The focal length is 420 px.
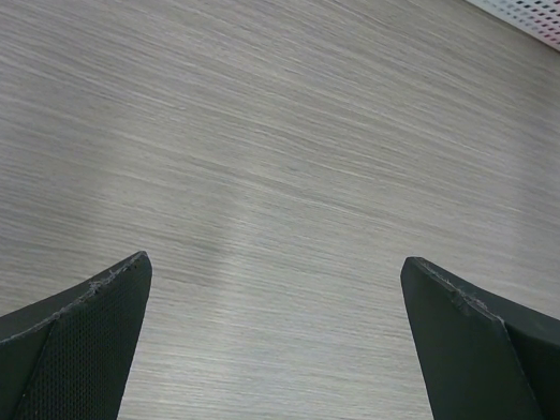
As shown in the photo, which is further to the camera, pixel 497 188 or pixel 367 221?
pixel 497 188

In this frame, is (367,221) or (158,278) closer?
(158,278)

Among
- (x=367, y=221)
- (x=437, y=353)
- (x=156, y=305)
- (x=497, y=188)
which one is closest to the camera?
(x=437, y=353)

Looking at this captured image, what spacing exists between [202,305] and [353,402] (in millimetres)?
165

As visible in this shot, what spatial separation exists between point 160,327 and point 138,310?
0.203 meters

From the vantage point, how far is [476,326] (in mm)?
94

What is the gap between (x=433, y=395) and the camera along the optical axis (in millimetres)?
120

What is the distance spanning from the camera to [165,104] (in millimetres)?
345

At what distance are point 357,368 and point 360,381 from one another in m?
0.013

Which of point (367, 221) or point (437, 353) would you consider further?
point (367, 221)

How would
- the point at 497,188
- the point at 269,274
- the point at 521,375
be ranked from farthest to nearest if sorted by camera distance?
the point at 497,188 → the point at 269,274 → the point at 521,375

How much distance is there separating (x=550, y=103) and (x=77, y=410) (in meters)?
0.568

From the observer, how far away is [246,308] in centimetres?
35.1

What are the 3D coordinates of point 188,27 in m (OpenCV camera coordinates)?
(-0.078, -0.155, 0.357)

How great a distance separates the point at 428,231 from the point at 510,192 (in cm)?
12.0

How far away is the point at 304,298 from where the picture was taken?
0.369m

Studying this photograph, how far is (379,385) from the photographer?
0.385m

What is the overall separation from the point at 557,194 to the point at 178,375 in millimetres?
456

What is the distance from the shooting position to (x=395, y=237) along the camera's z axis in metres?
0.404

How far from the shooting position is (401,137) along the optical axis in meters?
0.417

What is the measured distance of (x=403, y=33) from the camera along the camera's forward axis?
430mm

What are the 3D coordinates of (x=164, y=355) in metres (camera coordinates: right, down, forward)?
(-0.090, 0.113, 0.328)

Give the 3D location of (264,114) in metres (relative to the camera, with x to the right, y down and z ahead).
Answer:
(-0.014, -0.085, 0.372)
